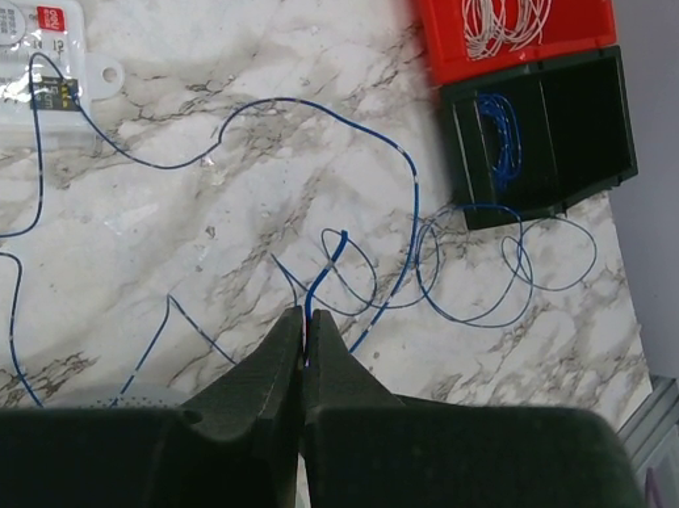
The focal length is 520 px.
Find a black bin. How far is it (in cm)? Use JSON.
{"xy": [568, 100], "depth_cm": 50.0}
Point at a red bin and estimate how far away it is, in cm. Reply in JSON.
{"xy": [579, 25], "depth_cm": 46.8}
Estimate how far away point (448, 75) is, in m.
0.404
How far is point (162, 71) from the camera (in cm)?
31.8
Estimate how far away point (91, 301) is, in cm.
29.7
